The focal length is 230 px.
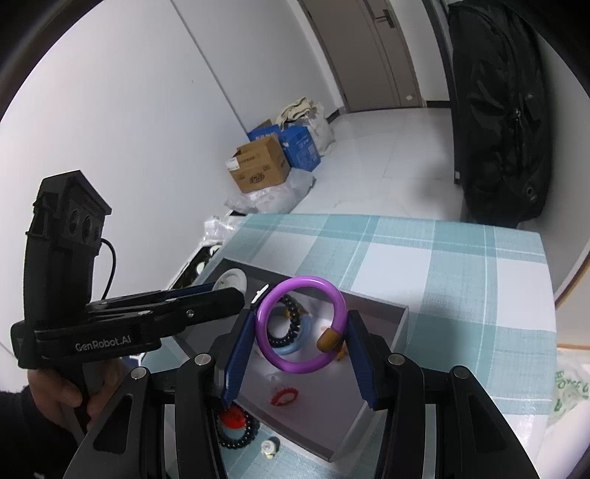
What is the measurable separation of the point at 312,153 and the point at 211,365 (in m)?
1.431

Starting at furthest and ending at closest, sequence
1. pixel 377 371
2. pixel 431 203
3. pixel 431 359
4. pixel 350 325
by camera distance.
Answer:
pixel 431 203, pixel 431 359, pixel 350 325, pixel 377 371

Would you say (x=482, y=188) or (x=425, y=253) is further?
(x=482, y=188)

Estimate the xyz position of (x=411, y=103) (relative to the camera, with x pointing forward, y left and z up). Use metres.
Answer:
(1.688, -1.103, 1.512)

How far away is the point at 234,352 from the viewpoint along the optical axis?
0.273 ft

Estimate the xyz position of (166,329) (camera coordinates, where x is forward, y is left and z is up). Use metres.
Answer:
(0.096, 0.068, -0.037)

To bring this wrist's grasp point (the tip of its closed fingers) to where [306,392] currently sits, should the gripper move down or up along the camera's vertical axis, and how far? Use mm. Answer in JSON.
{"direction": "down", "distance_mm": 74}

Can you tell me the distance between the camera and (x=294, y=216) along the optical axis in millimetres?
339

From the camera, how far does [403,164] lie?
108.7 centimetres

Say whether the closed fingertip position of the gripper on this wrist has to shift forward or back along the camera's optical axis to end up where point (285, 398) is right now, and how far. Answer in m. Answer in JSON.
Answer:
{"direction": "forward", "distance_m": 0.026}

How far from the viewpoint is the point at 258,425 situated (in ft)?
0.495

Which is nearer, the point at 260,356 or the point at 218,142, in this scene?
the point at 260,356

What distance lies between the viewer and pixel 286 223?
0.334 metres

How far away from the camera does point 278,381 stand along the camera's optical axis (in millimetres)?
174

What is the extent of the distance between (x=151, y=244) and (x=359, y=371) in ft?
3.561

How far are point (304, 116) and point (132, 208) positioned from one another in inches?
43.03

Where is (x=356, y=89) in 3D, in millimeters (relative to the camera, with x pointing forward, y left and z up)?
(1853, -587, 1730)

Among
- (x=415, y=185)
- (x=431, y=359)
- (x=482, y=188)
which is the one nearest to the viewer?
(x=431, y=359)

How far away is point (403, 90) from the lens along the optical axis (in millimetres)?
1615

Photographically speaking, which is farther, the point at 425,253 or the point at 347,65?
the point at 347,65

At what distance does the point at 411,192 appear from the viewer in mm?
919

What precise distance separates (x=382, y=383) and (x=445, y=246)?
0.629ft

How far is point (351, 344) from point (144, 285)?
1.093m

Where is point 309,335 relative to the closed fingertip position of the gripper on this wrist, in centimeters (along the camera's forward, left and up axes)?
(6.6, -0.8, -3.5)

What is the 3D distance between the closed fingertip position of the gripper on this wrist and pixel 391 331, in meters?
0.067

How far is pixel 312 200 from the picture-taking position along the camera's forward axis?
3.737ft

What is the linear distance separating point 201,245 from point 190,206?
214 millimetres
